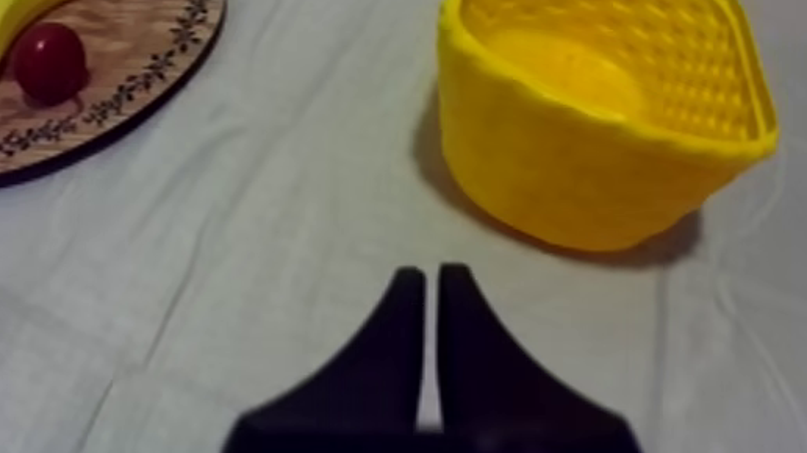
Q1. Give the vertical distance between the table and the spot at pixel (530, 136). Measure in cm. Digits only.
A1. 8.1

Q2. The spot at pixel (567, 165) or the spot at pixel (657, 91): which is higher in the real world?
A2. spot at pixel (567, 165)

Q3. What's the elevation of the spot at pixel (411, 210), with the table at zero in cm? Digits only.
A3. 0.0

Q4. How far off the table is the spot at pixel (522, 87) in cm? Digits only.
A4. 10.5

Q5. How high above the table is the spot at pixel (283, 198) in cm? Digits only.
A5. 0.0

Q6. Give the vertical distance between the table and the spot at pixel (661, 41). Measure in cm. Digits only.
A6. 4.2

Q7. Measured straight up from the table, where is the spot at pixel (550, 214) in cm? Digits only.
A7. 3.1

